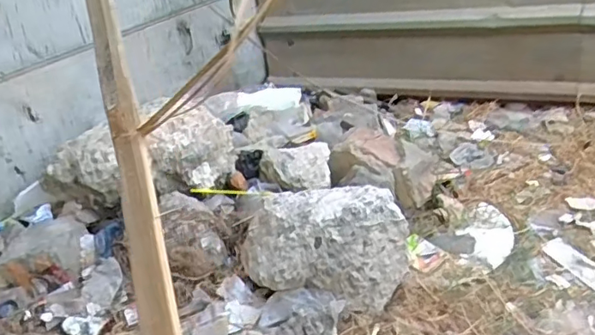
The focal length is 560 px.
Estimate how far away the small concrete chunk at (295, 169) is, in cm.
147.3
